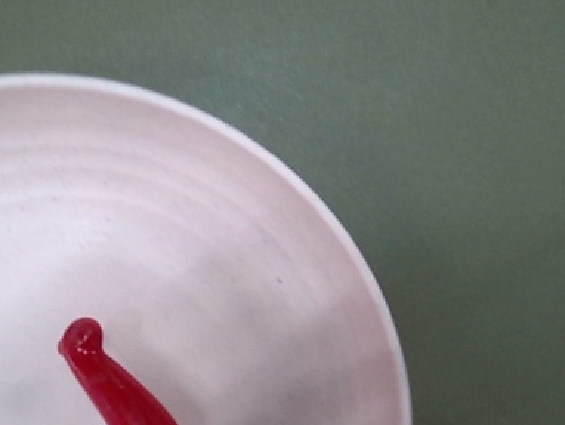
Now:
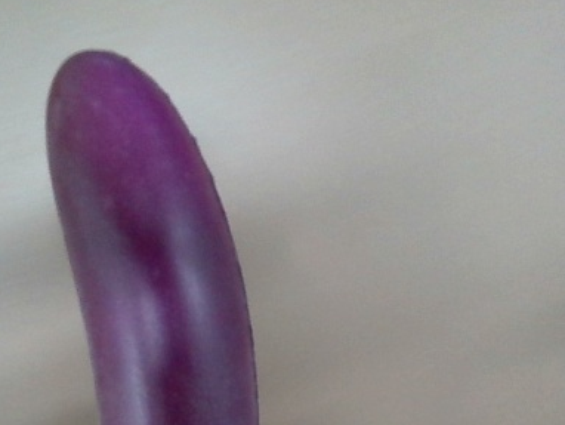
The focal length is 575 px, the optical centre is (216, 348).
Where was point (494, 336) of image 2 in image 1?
out of view
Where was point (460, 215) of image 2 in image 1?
out of view
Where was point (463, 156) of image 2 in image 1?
out of view
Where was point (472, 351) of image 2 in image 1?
out of view
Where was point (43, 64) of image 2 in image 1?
out of view
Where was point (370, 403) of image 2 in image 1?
out of view
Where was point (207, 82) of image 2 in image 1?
out of view
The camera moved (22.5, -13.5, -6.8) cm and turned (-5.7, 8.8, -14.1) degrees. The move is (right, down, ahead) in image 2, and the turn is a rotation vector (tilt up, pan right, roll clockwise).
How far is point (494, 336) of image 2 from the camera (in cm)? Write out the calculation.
Match in image 1: out of view, so can't triangulate
Estimated depth: about 27.2 cm
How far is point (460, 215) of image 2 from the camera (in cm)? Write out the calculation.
Match in image 1: out of view, so can't triangulate
Estimated depth: about 25.4 cm
